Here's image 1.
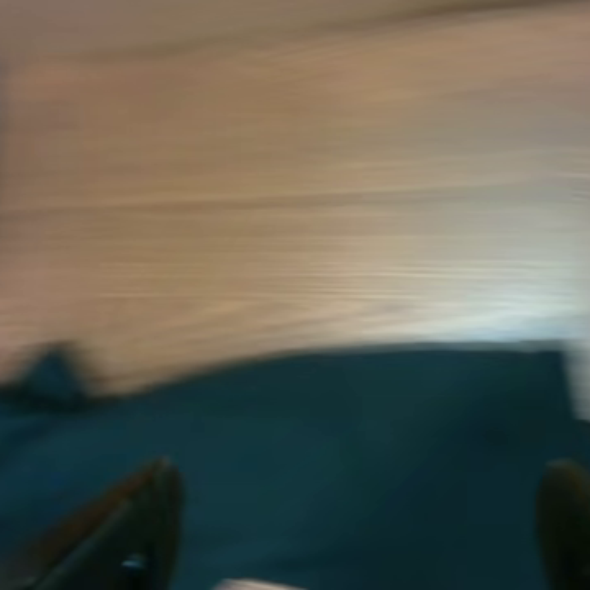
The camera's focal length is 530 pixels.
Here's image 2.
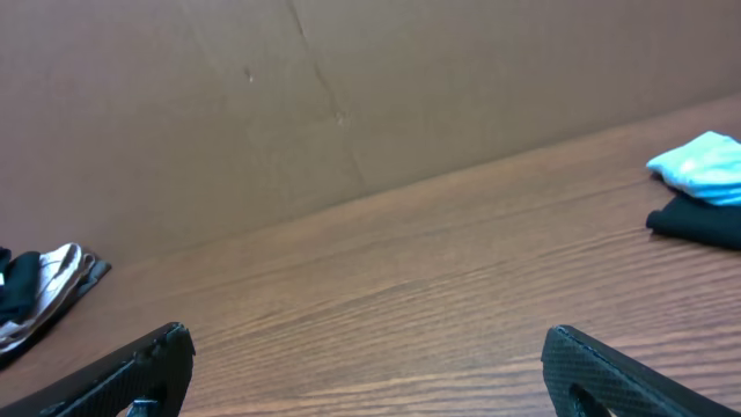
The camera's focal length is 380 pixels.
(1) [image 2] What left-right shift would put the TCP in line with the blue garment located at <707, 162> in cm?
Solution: 32.6 cm right.
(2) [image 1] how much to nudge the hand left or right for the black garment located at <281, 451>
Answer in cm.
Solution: 6.1 cm left.
